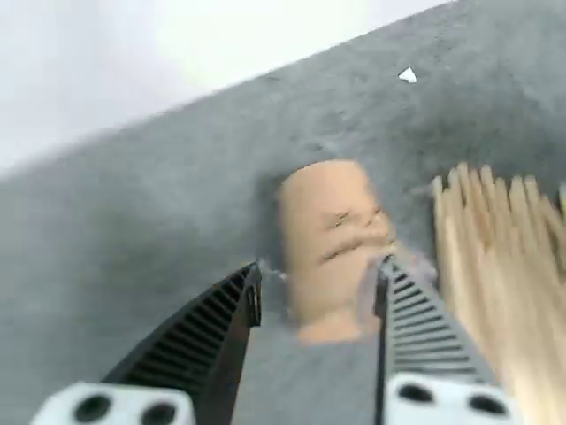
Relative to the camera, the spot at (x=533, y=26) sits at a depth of twenty-six centimetres.
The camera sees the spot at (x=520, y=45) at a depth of twenty-five centimetres.
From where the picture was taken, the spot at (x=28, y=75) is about twenty-seven centimetres away.
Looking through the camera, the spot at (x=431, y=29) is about twenty-seven centimetres away.
